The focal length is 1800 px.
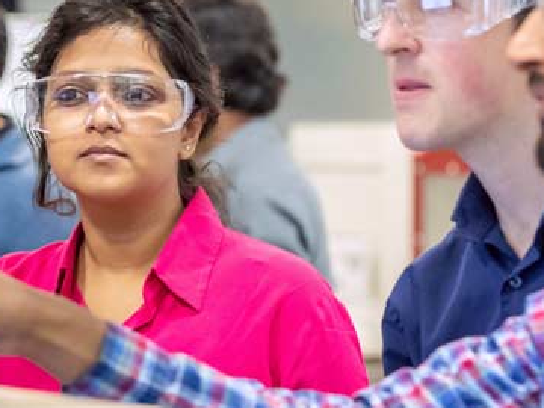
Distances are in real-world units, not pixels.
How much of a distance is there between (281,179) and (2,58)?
0.98 meters

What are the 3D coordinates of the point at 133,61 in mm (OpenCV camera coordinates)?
(-165, -171, 2155)

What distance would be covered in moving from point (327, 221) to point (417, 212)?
339mm

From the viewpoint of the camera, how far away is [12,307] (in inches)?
50.4

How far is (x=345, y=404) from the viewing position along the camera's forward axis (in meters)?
1.53

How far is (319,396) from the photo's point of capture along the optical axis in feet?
5.09

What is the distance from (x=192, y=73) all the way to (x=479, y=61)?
0.50 meters

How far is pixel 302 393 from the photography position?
5.14ft

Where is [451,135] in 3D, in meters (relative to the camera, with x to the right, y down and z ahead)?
(0.18, -0.07, 1.83)

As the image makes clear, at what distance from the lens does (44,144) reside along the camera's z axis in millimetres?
2265

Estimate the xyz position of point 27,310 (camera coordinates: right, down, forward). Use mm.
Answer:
(-174, 76, 1292)

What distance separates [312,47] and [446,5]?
5.57 metres

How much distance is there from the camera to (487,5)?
5.93ft

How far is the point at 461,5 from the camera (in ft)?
5.92

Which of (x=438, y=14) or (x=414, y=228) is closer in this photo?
(x=438, y=14)

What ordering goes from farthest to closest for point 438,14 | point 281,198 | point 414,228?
point 414,228 → point 281,198 → point 438,14

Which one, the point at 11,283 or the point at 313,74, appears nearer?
the point at 11,283

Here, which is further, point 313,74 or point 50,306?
point 313,74

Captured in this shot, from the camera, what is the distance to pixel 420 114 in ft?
5.96

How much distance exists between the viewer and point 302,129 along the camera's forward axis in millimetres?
6479

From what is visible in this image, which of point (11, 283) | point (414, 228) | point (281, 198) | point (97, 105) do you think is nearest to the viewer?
point (11, 283)

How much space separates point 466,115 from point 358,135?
14.8 feet

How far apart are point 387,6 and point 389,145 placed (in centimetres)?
443
